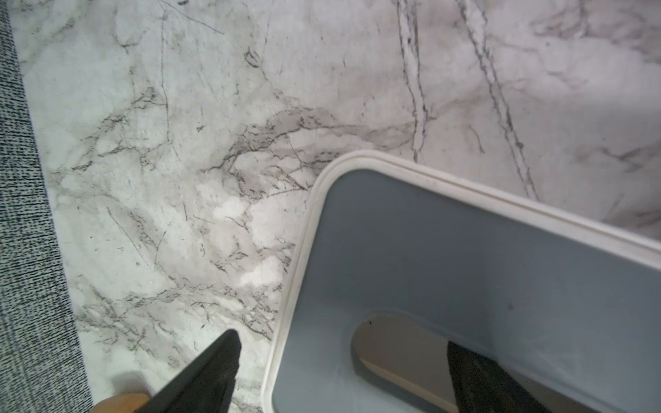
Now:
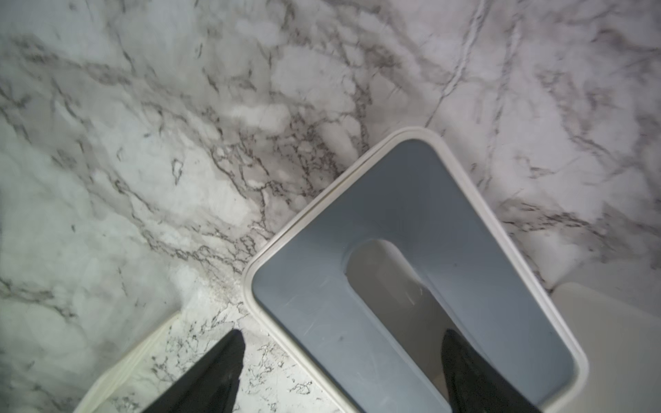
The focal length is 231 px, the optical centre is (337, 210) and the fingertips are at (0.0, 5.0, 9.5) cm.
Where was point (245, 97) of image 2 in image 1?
[244, 265]
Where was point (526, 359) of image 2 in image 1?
out of view
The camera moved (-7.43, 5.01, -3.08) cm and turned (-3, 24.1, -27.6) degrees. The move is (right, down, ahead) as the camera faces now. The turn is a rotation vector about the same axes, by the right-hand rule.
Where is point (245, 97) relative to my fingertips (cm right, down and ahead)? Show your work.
In image 1: (244, 265)
Lens distortion: small
With the camera's turn undone = (244, 265) rotated by (3, -24.1, 27.6) degrees = (83, 175)
Disparity in x = 83 − 245 = -162 px
Pixels from centre = 83 − 337 = -254 px
Depth = (focal length × move right − pixels from centre × move ahead) ÷ disparity = (231 × (-7.43) − (-254) × (-3.08)) ÷ (-162) = (-1716.33 − 782.32) ÷ (-162) = -2498.65 ÷ (-162) = 15.4 cm
Right of the camera ≈ -6.2 cm
Down from the camera ≈ -7.1 cm
From the fingertips = (right, down, depth) − fingertips = (-6.2, -7.1, 15.4) − (0.0, 5.0, 9.5) = (-6.2, -12.1, 5.9) cm
Would closing now pinch that exact spot? no
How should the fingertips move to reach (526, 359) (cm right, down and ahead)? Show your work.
In image 1: out of view, so can't triangulate
Estimated depth ≈ 13.2 cm
Right of the camera ≈ 10.8 cm
Down from the camera ≈ 8.0 cm
From the fingertips = (right, down, depth) − fingertips = (10.8, 8.0, 13.2) − (0.0, 5.0, 9.5) = (10.8, 3.0, 3.7) cm
Would closing now pinch that exact spot? no
